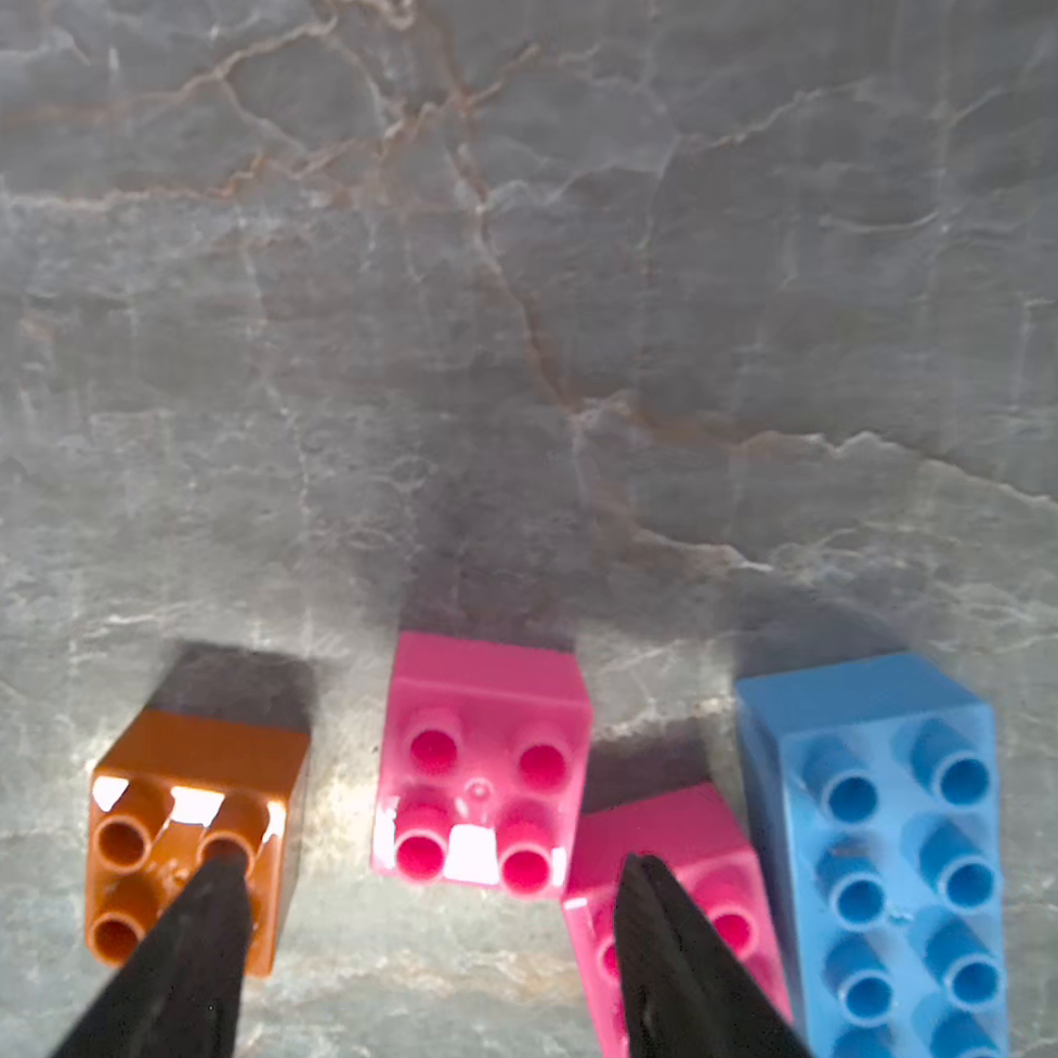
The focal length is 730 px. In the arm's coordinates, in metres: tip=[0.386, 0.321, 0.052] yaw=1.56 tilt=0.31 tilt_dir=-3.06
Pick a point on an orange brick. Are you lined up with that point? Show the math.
Orange brick: pixel (201, 754)
Going straight down, the gripper lands at: (432, 835)
Gap right in the image ≈ -0.038 m
Gap up in the image ≈ 0.006 m
Image right, in the arm's axes = (cos(yaw), sin(yaw)) = (cos(1.56), sin(1.56)) = (0.011, 1.000)
Image up, in the arm's axes = (-sin(yaw), cos(yaw)) = (-1.000, 0.011)
Move = gap right * image right + gap up * image up = -0.038 * (0.011, 1.000) + 0.006 * (-1.000, 0.011) = (-0.006, -0.038) m
Target = tip + move = (0.386, 0.321) + (-0.006, -0.038) = (0.380, 0.283) m
Length of the move = sqrt((-0.006)^2 + (-0.038)^2) = 0.038 m
Lined up (within 0.02 m)? 0.038 >= 0.02, so no
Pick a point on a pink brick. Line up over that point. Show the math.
Pink brick: pixel (488, 691)
Going straight down, the gripper lands at: (432, 835)
Gap right in the image ≈ 0.009 m
Gap up in the image ≈ 0.020 m
Image right, in the arm's axes = (cos(yaw), sin(yaw)) = (cos(1.56), sin(1.56)) = (0.011, 1.000)
Image up, in the arm's axes = (-sin(yaw), cos(yaw)) = (-1.000, 0.011)
Move = gap right * image right + gap up * image up = 0.009 * (0.011, 1.000) + 0.020 * (-1.000, 0.011) = (-0.020, 0.009) m
Target = tip + move = (0.386, 0.321) + (-0.020, 0.009) = (0.366, 0.330) m
Length of the move = sqrt((-0.020)^2 + 0.009^2) = 0.022 m
Already lined up (within 0.02 m)? 0.022 >= 0.02, so no
